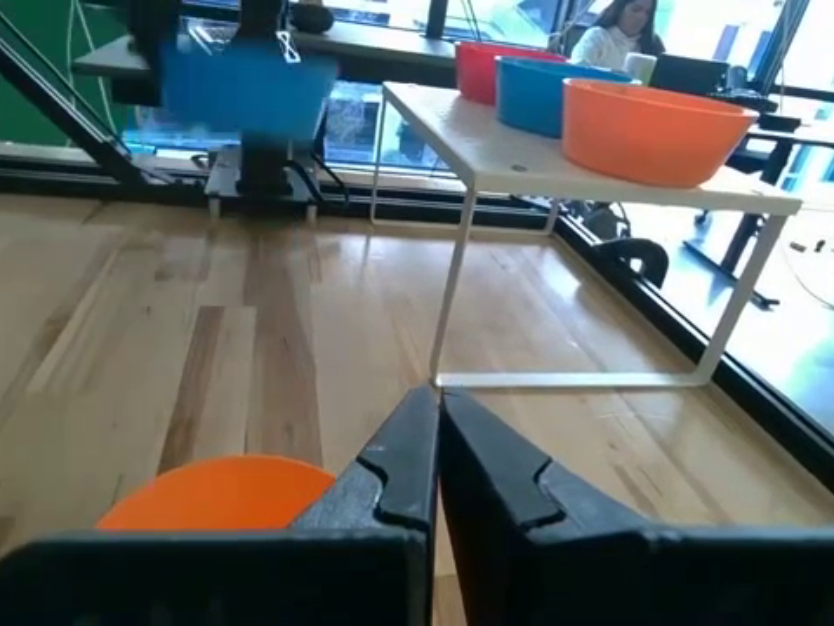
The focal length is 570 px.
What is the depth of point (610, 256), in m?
0.614
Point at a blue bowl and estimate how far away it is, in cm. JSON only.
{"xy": [529, 79], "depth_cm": 43.4}
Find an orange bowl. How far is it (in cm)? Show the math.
Pixel: (648, 136)
Edges: (563, 119), (731, 152)
Size in the image = sqrt((731 - 563)^2 + (152 - 119)^2) = 171 px
True size: about 10.4 cm
Distance = focal length * true size / size in the image = 570 * 10.4 / 171 = 34.7 cm
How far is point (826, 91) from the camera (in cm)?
353.2
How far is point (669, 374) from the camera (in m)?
0.454
